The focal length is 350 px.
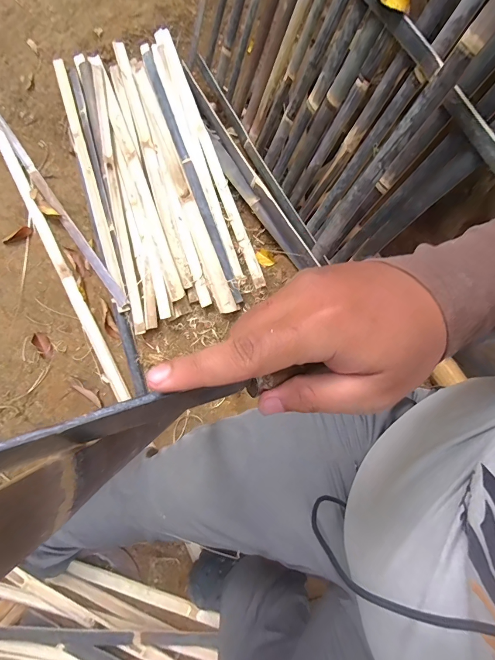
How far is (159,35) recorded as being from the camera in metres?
1.096

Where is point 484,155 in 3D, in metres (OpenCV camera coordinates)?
(0.364, -0.268, 0.531)

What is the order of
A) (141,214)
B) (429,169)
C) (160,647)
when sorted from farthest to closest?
(141,214)
(160,647)
(429,169)

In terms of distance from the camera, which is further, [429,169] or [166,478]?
[429,169]

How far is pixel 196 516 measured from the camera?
18.35 inches

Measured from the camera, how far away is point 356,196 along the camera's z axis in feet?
2.225

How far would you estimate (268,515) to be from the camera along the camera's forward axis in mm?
457

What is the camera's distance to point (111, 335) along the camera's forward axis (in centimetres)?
91.6

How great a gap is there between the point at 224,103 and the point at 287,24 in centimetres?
28.4

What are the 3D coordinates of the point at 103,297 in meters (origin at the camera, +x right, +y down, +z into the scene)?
(-0.390, -0.088, 0.936)

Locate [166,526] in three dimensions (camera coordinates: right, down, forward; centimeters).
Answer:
(-11.3, 27.2, 47.9)

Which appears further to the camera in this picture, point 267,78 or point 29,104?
point 29,104

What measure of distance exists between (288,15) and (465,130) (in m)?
0.506

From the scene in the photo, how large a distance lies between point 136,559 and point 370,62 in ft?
3.819

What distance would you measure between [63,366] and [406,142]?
899 millimetres

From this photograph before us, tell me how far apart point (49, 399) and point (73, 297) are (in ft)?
0.877

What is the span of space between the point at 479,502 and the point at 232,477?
11.28 inches

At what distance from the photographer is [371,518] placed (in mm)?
346

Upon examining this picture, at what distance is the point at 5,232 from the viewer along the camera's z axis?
960 mm

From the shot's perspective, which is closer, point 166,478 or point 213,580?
point 166,478

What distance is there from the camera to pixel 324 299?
17.6 cm

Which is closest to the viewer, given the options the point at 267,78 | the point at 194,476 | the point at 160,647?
the point at 194,476

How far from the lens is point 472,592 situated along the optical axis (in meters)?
0.248
